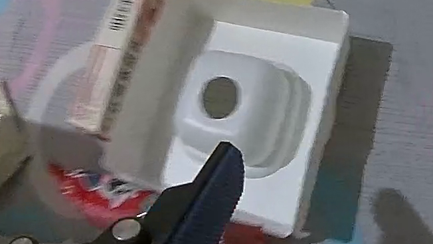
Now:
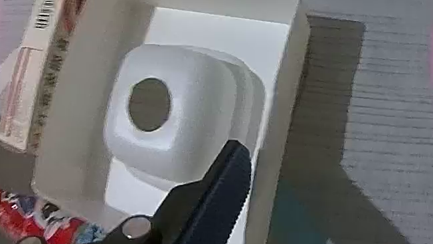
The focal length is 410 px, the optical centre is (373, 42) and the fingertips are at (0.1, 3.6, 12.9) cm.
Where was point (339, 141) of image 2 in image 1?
[370, 134]
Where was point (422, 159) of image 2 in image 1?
out of view
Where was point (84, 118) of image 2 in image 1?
[149, 108]
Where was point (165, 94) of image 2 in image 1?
[234, 91]
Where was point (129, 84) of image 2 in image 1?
[202, 81]
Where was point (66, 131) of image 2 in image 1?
[134, 119]
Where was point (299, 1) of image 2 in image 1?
[347, 24]
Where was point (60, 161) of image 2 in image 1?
[127, 143]
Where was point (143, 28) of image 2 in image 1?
[204, 37]
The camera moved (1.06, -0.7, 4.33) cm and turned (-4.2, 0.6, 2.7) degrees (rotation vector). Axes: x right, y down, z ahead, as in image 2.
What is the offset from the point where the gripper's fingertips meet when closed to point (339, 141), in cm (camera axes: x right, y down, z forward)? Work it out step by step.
Match in image 1: (370, 134)
Lens distortion: small
Corrected for the turn = (370, 134) rotated by (4.2, -0.6, -2.7) degrees = (369, 103)
Parallax in y = 103 - 141 = -38 px
Pixels from centre = 103 - 42 = 61 px
Depth = (focal length * move down - pixels from centre * move ahead) / parallax = (410 * (-0.7) - 61 * 4.33) / (-38) = (-287 - 264.13) / (-38) = -551.13 / (-38) = 14.5 cm
Right of the camera = (x - centre x) * depth / focal length = (339 - 373) * 14.5 / 410 = -1.2 cm
Down from the camera = (y - centre y) * depth / focal length = (141 - 42) * 14.5 / 410 = 3.5 cm
Offset = (right, down, depth) - fingertips = (-1.2, 3.5, 14.5) - (0.1, 3.6, 12.9) = (-1.3, -0.1, 1.6) cm
Between the fingers? no
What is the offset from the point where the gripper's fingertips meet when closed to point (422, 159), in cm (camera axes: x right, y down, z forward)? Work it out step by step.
Match in image 1: out of view, so can't triangulate
Depth: about 14.3 cm
Right of the camera: about 1.8 cm
Down from the camera: about 4.2 cm
Offset = (right, down, depth) - fingertips = (1.8, 4.2, 14.3) - (0.1, 3.6, 12.9) = (1.7, 0.6, 1.4) cm
Between the fingers? maybe
